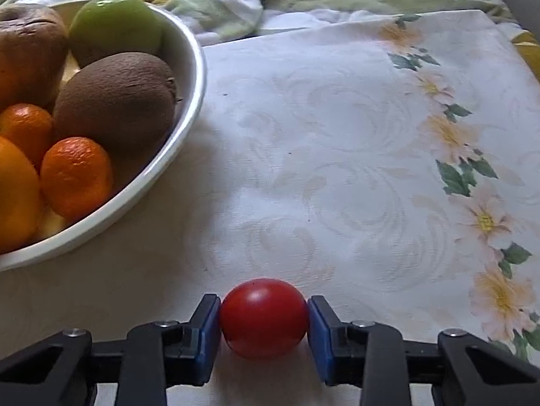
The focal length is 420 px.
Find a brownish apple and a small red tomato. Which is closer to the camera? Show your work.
Brownish apple: pixel (10, 53), depth: about 17.3 cm
Small red tomato: pixel (262, 317), depth: about 12.3 cm
Compare the depths: 12.3 < 17.3
Answer: small red tomato
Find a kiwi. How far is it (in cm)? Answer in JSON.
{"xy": [115, 101], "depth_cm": 17.4}
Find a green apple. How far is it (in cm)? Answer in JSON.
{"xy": [115, 22], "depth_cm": 19.7}
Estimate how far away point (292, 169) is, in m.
0.205
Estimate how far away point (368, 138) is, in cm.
21.7
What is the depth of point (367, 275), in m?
0.174
